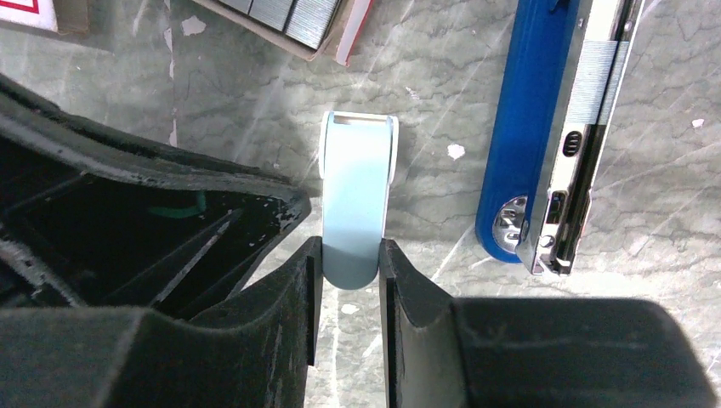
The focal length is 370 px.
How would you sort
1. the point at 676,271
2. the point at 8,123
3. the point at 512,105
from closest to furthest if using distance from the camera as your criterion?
the point at 8,123, the point at 512,105, the point at 676,271

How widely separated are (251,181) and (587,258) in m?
0.16

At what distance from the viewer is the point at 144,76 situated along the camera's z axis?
5.67 inches

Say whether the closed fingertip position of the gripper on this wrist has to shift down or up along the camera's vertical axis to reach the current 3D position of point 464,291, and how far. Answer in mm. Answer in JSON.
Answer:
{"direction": "down", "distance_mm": 26}

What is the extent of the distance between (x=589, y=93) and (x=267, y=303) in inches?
4.57

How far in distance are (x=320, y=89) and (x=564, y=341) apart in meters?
0.13

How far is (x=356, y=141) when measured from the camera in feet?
0.41

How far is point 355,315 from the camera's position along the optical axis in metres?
0.19

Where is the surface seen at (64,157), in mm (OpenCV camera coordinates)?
(-60, -9, 72)

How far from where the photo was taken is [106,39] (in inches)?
5.46

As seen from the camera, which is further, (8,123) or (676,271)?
(676,271)

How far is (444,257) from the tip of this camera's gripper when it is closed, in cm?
5.1

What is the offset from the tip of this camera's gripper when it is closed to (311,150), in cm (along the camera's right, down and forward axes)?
(-1.8, -4.1, 0.6)

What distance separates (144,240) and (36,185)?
0.101 ft

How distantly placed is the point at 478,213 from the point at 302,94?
91 millimetres

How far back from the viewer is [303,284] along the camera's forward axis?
106 millimetres

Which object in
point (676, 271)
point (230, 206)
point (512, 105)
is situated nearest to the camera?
point (230, 206)

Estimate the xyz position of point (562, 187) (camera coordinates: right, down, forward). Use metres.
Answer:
(0.068, -0.005, 0.127)

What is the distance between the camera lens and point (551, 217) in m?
0.13

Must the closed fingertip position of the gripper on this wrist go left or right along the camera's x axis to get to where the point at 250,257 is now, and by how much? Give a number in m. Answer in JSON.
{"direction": "left", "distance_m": 0.036}

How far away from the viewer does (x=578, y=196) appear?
0.13m

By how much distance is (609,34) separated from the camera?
0.366 ft

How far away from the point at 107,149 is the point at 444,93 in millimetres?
113

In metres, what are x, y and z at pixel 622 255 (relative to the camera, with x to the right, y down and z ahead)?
(0.122, 0.025, 0.174)

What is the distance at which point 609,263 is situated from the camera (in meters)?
0.18

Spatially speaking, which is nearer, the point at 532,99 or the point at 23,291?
the point at 23,291
